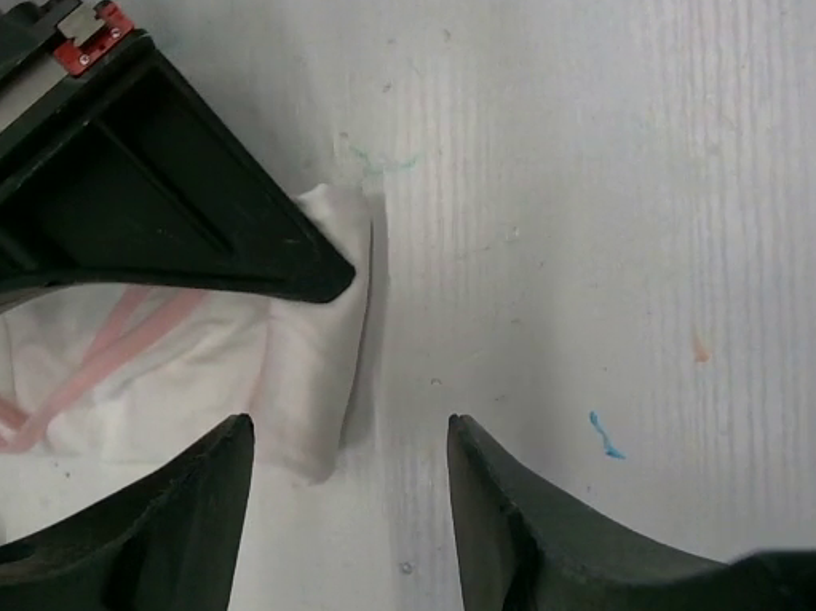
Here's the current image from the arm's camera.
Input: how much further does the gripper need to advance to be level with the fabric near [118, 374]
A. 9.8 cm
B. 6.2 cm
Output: B
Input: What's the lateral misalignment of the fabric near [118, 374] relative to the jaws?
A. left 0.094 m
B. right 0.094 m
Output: A
